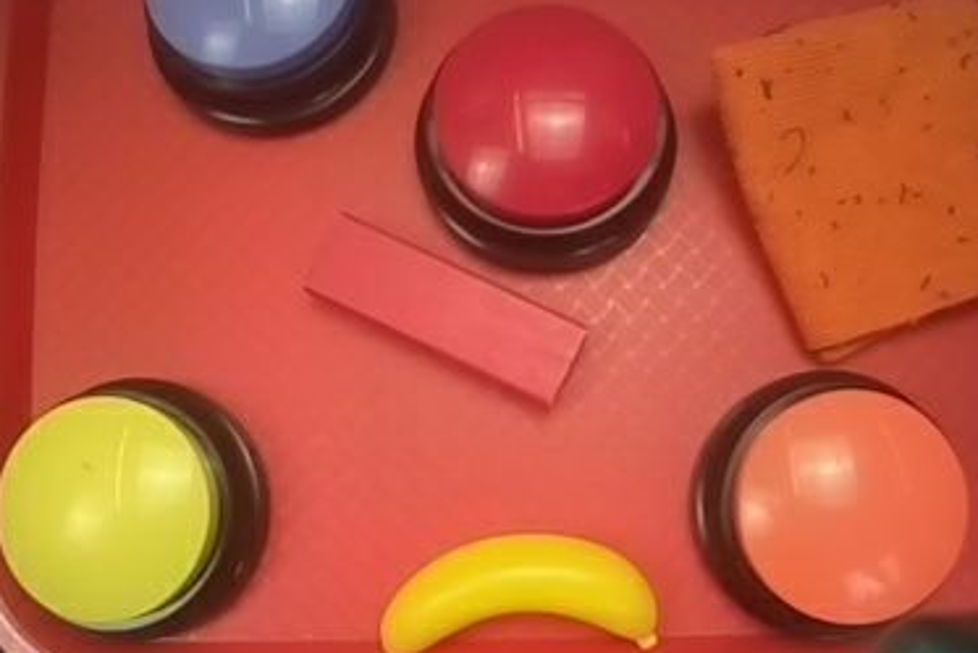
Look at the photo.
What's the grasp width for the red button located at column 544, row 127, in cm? 7.4 centimeters
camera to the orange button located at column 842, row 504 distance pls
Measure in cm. 26.4 centimeters
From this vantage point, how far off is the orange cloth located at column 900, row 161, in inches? 11.3 inches
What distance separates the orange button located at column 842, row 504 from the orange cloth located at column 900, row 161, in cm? 11.9 centimeters
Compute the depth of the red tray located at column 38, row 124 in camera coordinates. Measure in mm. 303 millimeters
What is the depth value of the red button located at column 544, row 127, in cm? 27.0 centimeters
